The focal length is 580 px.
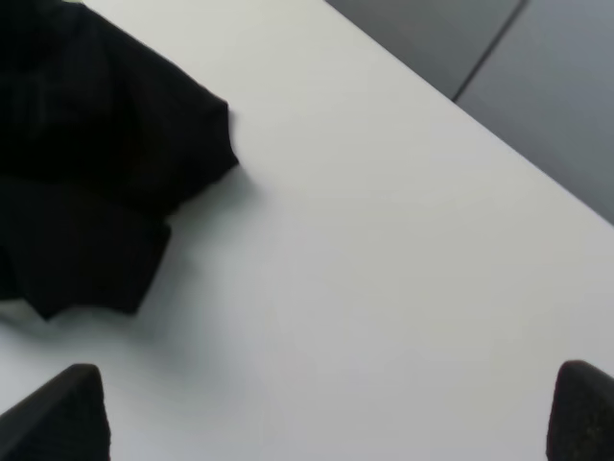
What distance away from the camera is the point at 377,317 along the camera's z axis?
38.2 cm

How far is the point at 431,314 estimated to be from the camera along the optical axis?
388mm

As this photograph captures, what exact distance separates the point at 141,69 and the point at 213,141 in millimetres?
65

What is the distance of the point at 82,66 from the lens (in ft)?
1.170

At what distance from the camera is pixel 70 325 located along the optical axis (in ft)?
1.174

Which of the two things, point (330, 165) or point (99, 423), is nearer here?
point (99, 423)

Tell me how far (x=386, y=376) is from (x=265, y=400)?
0.077 meters

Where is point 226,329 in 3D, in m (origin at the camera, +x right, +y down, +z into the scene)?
(-0.052, 0.061, 0.368)

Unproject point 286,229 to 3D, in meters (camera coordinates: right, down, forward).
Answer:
(-0.015, -0.002, 0.393)

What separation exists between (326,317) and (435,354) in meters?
0.074

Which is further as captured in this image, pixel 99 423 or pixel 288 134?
pixel 288 134

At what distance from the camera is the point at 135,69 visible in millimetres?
382

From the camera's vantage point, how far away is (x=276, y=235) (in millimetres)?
391

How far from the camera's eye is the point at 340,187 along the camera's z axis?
1.339 ft

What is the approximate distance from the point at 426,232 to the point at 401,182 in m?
0.040

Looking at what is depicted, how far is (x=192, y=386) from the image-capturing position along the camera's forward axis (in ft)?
1.164

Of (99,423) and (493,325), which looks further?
(493,325)

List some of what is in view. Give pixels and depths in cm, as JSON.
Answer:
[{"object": "cloth", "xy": [90, 163], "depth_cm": 35.0}]
